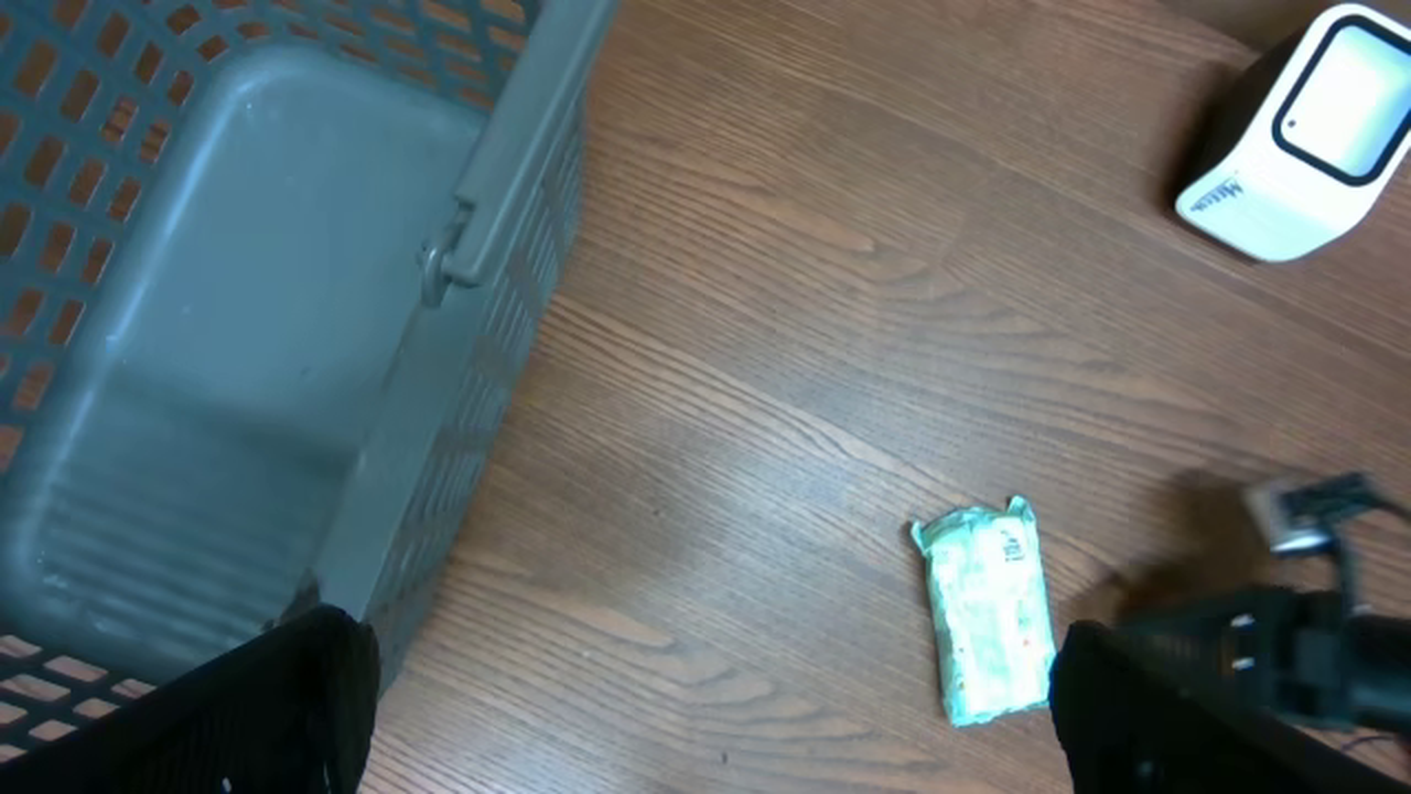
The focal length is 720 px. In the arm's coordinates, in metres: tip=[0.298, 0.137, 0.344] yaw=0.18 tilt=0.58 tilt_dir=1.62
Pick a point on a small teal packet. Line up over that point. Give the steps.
Small teal packet: pixel (977, 543)
Going straight down, the gripper lands at: (655, 520)
Gap right in the picture ≈ 0.192 m
Gap up in the picture ≈ -0.012 m
Picture right, in the arm's axes = (cos(yaw), sin(yaw)) = (cos(0.18), sin(0.18)) = (0.984, 0.179)
Picture up, in the arm's axes = (-sin(yaw), cos(yaw)) = (-0.179, 0.984)
Move = gap right · picture right + gap up · picture up = 0.192 · (0.984, 0.179) + (-0.012) · (-0.179, 0.984) = (0.191, 0.023) m
Goal = tip + move = (0.298, 0.137) + (0.191, 0.023) = (0.489, 0.160) m
Distance to move = √(0.191² + 0.023²) = 0.192 m
Lined up to begin with (within 0.02 m)? 0.192 ≥ 0.02, so no
